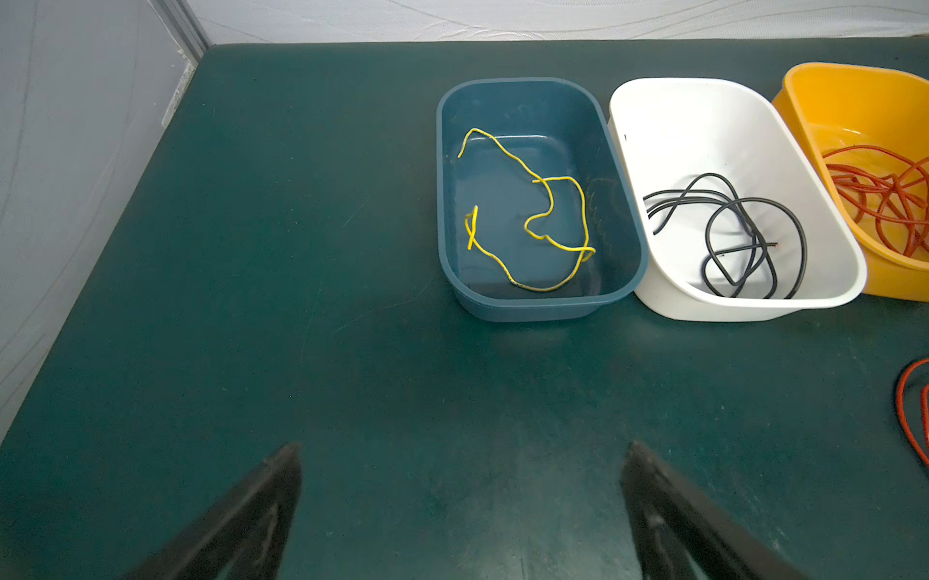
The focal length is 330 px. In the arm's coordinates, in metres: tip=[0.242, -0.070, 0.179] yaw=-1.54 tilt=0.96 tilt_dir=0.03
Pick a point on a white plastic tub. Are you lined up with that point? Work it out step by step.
White plastic tub: pixel (688, 127)
Where the gripper would land if it went straight down: (456, 468)
Offset right in the picture ≈ 0.274 m
Offset up in the picture ≈ 0.322 m
Picture right, in the arm's axes = (cos(yaw), sin(yaw)) = (cos(-1.54), sin(-1.54)) = (0.031, -1.000)
Picture up, in the arm's axes = (-sin(yaw), cos(yaw)) = (1.000, 0.031)
Move = offset right · picture right + offset up · picture up = 0.274 · (0.031, -1.000) + 0.322 · (1.000, 0.031) = (0.330, -0.264) m
Goal = tip + move = (0.242, -0.070) + (0.330, -0.264) = (0.572, -0.334) m
Length of the move = √(0.330² + (-0.264)²) = 0.423 m
Lined up (within 0.02 m)? 0.423 ≥ 0.02, so no
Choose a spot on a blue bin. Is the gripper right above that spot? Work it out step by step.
Blue bin: pixel (543, 115)
Where the gripper would land if it went straight down: (456, 468)
Offset right in the picture ≈ 0.102 m
Offset up in the picture ≈ 0.330 m
Picture right, in the arm's axes = (cos(yaw), sin(yaw)) = (cos(-1.54), sin(-1.54)) = (0.031, -1.000)
Picture up, in the arm's axes = (-sin(yaw), cos(yaw)) = (1.000, 0.031)
Move = offset right · picture right + offset up · picture up = 0.102 · (0.031, -1.000) + 0.330 · (1.000, 0.031) = (0.333, -0.092) m
Goal = tip + move = (0.242, -0.070) + (0.333, -0.092) = (0.575, -0.162) m
Length of the move = √(0.333² + (-0.092)²) = 0.345 m
Lined up (within 0.02 m)? 0.345 ≥ 0.02, so no
